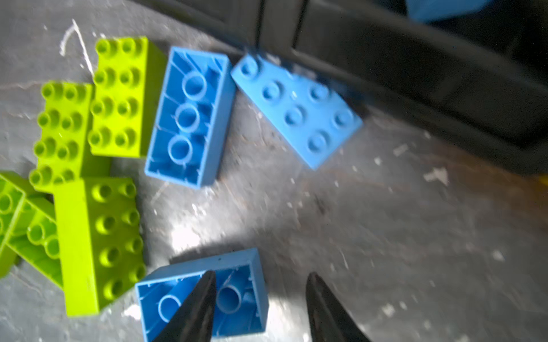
> If a sheet slid horizontally across the camera's lens and covered the green brick near (67,162) before the small blue lego near (305,109), which side did it come in from, right or left?
Left.
> Measuring how far the lime green lego near (128,79) is from the small blue lego near (305,109), with the tape's end hooked on the lime green lego near (128,79), which way does the tape run across the photo: left or right?
Right.
> Turned upside down by a half turn, would the image show the green brick near (67,162) in its left half?
No.
> Suppose two copies of the lime green lego near (128,79) slid sideways at the same speed in opposite directions. Which way, left or right, is the one that exits the photo first going?
Left.
